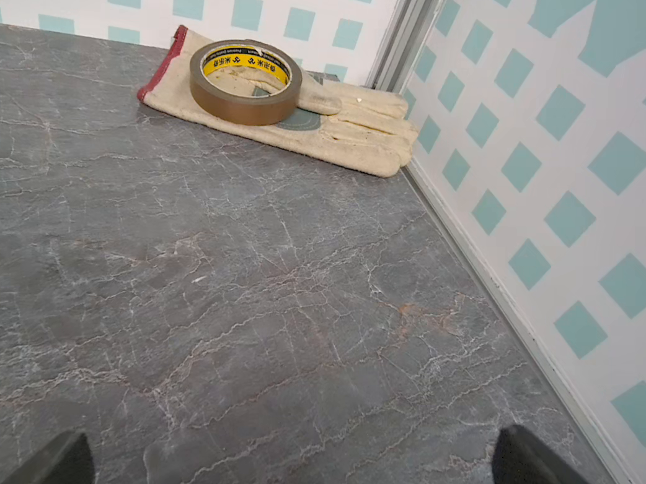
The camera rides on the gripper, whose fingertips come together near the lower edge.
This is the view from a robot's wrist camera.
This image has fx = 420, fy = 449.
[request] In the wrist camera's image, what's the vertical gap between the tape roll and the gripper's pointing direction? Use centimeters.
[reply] In the wrist view, the vertical jog that puts the tool tip in line with the tape roll is 1.6 cm up.
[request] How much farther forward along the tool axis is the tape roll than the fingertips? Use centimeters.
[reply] Ignoring sideways offset, the tape roll is ahead of the fingertips along the gripper's axis by 28.6 cm.
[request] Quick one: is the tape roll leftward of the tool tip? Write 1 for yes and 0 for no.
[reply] 1
